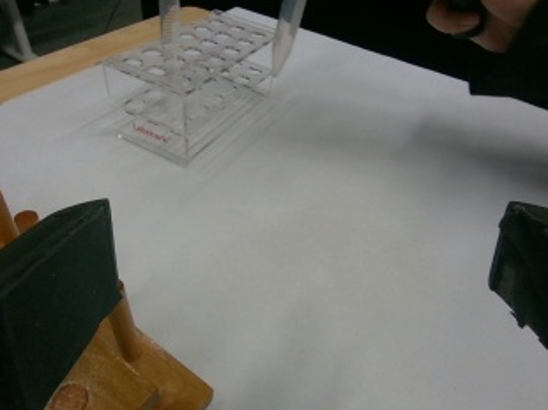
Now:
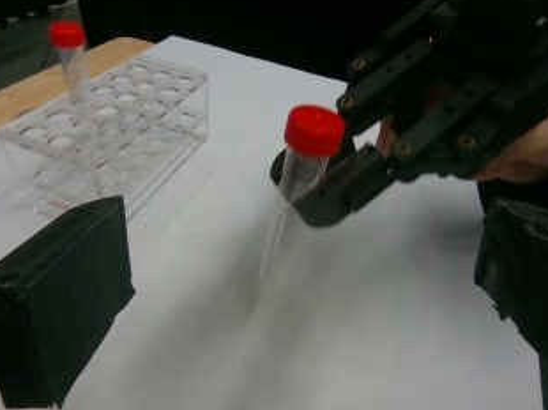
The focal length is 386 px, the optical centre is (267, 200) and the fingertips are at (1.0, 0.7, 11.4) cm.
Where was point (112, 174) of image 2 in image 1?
[194, 107]
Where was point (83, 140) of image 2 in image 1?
[174, 72]
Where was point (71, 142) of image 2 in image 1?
[164, 72]
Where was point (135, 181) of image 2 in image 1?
[211, 117]
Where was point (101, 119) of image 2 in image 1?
[188, 58]
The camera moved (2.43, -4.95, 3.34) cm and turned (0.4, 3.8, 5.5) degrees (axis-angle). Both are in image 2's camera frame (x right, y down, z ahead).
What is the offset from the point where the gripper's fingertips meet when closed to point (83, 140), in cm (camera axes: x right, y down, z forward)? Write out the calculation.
Same point in image 1: (174, 72)
Lens distortion: small
Without the rotation = (174, 72) rotated by (-0.4, -3.8, -5.5) degrees = (135, 83)
Shift in y = 83 − 140 = -57 px
Pixels from centre = 83 − 200 = -117 px
Depth = (focal length × move down − pixels from centre × move ahead) ÷ shift = (386 × (-4.95) − (-117) × 3.34) ÷ (-57) = (-1910.7 − (-390.78)) ÷ (-57) = -1519.92 ÷ (-57) = 26.7 cm
Right of the camera = (x − centre x) × depth ÷ focal length = (83 − 267) × 26.7 ÷ 386 = -12.7 cm
Down from the camera = (y − centre y) × depth ÷ focal length = (140 − 200) × 26.7 ÷ 386 = -4.2 cm
Offset = (right, down, depth) − fingertips = (-12.7, -4.2, 26.7) − (1.0, 0.7, 11.4) = (-13.7, -4.9, 15.3) cm
Between the fingers? no
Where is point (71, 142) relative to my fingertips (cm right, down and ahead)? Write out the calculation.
Same point in image 1: (164, 72)
Lens distortion: small
Without the rotation = (164, 72) rotated by (-0.4, -3.8, -5.5) degrees = (124, 84)
Shift in y = 84 − 142 = -58 px
Pixels from centre = 84 − 200 = -116 px
Depth = (focal length × move down − pixels from centre × move ahead) ÷ shift = (386 × (-4.95) − (-116) × 3.34) ÷ (-58) = (-1910.7 − (-387.44)) ÷ (-58) = -1523.26 ÷ (-58) = 26.3 cm
Right of the camera = (x − centre x) × depth ÷ focal length = (71 − 267) × 26.3 ÷ 386 = -13.4 cm
Down from the camera = (y − centre y) × depth ÷ focal length = (142 − 200) × 26.3 ÷ 386 = -4.0 cm
Offset = (right, down, depth) − fingertips = (-13.4, -4.0, 26.3) − (1.0, 0.7, 11.4) = (-14.4, -4.7, 14.9) cm
Between the fingers? no
